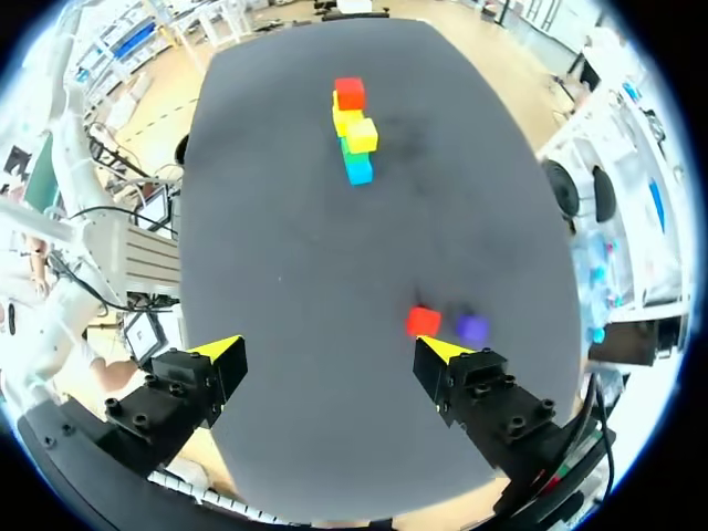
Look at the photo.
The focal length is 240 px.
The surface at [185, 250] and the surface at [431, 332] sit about 368 millimeters from each other.
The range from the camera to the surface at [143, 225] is 794 millimeters.
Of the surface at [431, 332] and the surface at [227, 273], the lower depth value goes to the surface at [431, 332].
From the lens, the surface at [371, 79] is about 356 millimeters away.
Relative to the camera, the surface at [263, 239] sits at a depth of 307 millimeters.
